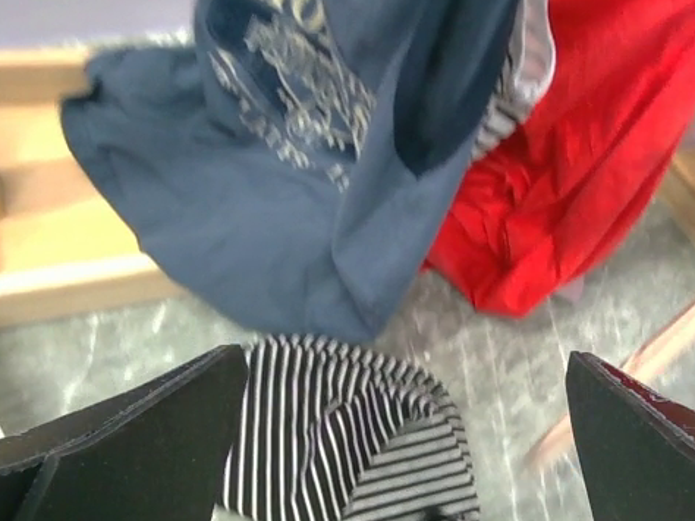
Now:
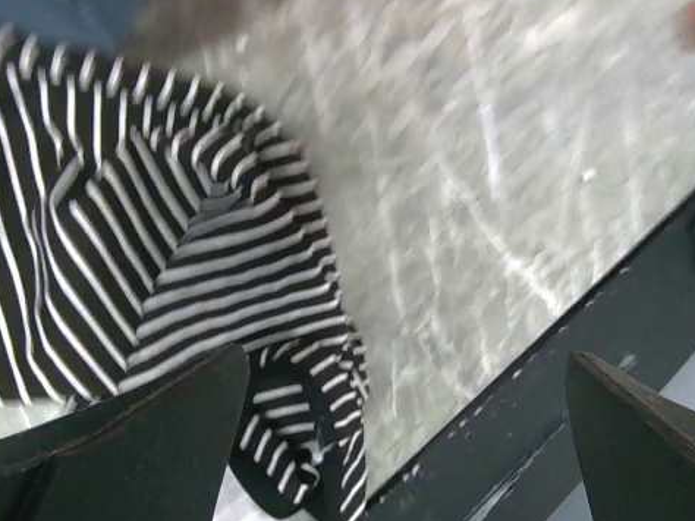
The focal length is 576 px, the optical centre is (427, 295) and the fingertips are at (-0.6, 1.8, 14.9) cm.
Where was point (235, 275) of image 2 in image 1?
[415, 460]
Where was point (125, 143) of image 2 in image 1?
[366, 388]
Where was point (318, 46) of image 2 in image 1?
[470, 359]
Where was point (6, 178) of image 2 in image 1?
[302, 406]
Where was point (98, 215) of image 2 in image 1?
[348, 421]
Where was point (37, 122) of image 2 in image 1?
[324, 381]
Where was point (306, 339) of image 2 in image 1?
[453, 512]
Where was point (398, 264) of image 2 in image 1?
[517, 499]
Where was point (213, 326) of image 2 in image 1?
[396, 496]
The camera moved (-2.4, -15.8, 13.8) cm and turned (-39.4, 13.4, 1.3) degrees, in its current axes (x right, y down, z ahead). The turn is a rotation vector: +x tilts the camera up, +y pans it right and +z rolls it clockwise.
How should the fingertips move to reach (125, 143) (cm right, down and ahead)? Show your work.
Match in image 1: (366, 388)
Lens distortion: small
Without the rotation = (366, 388) rotated by (39.4, -13.4, -1.3) degrees = (195, -47)
Shift in y = -47 − 143 = -190 px
Pixels from centre = -47 − 295 = -342 px
Depth = (focal length × move down − pixels from centre × move ahead) ÷ shift = (576 × (-15.8) − (-342) × 13.8) ÷ (-190) = (-9100.8 − (-4719.6)) ÷ (-190) = -4381.2 ÷ (-190) = 23.1 cm
Right of the camera ≈ -12.3 cm
Down from the camera ≈ -6.2 cm
Offset = (right, down, depth) − fingertips = (-12.3, -6.2, 23.1) − (-0.6, 1.8, 14.9) = (-11.7, -8.0, 8.2) cm
Between the fingers? no
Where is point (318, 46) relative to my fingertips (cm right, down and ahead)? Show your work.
Match in image 1: (470, 359)
Lens distortion: small
Without the rotation = (470, 359) rotated by (39.4, -13.4, -1.3) degrees = (320, -84)
Shift in y = -84 − 46 = -130 px
Pixels from centre = -84 − 295 = -379 px
Depth = (focal length × move down − pixels from centre × move ahead) ÷ shift = (576 × (-15.8) − (-379) × 13.8) ÷ (-130) = (-9100.8 − (-5230.2)) ÷ (-130) = -3870.6 ÷ (-130) = 29.8 cm
Right of the camera = (x − centre x) × depth ÷ focal length = (318 − 427) × 29.8 ÷ 576 = -5.6 cm
Down from the camera = (y − centre y) × depth ÷ focal length = (46 − 295) × 29.8 ÷ 576 = -12.9 cm
Offset = (right, down, depth) − fingertips = (-5.6, -12.9, 29.8) − (-0.6, 1.8, 14.9) = (-5.0, -14.7, 14.9) cm
Between the fingers? no
